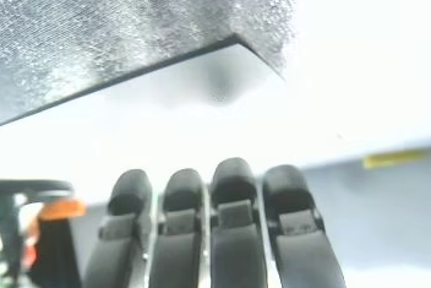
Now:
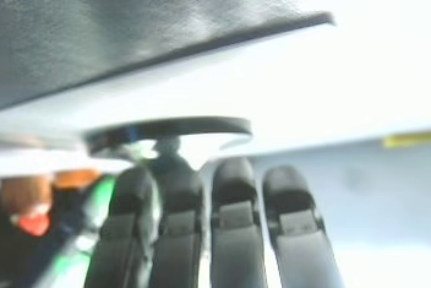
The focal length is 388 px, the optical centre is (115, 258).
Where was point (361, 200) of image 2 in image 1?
[347, 221]
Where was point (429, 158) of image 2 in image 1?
[410, 178]
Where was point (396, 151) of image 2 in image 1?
[378, 171]
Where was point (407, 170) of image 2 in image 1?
[390, 190]
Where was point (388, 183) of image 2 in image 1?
[372, 203]
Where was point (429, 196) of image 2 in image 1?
[414, 215]
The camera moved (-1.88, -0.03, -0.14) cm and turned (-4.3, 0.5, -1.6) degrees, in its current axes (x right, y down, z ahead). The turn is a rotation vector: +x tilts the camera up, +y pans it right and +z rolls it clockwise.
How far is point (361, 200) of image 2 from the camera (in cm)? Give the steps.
Match in image 1: (347, 221)
Lens distortion: too large to triangulate
Estimated depth ≈ 42.7 cm
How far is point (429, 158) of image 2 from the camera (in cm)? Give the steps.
Match in image 1: (410, 178)
Lens distortion: too large to triangulate
Estimated depth ≈ 37.6 cm
